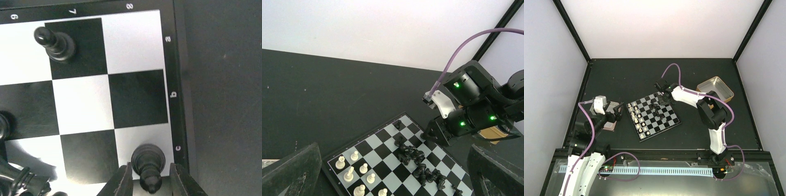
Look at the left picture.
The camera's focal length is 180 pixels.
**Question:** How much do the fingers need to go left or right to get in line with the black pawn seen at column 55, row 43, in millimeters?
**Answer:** left: 46 mm

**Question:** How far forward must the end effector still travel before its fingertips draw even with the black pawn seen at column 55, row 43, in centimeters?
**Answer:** 1.7 cm

